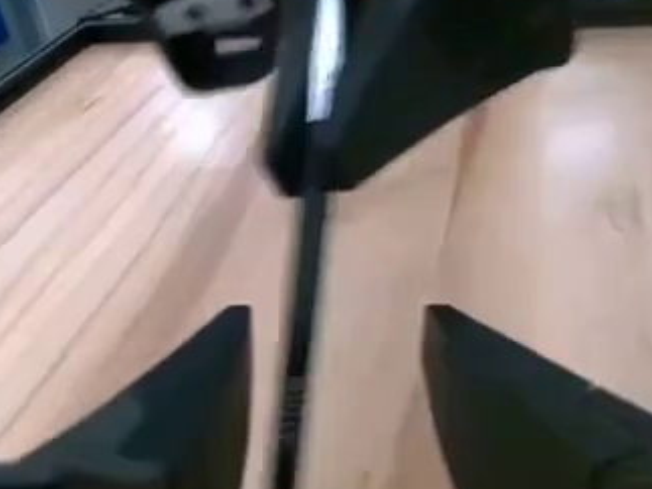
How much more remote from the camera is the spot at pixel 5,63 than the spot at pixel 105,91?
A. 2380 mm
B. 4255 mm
A. 2380 mm
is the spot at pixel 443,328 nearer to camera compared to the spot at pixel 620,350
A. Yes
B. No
A. Yes
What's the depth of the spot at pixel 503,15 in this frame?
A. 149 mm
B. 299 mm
A. 149 mm
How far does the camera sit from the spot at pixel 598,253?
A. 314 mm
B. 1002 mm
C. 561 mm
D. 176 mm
A. 314 mm
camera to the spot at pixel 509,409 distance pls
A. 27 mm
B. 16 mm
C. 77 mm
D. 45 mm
C. 77 mm
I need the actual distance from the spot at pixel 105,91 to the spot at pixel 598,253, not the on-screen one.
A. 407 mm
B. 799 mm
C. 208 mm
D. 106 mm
A. 407 mm
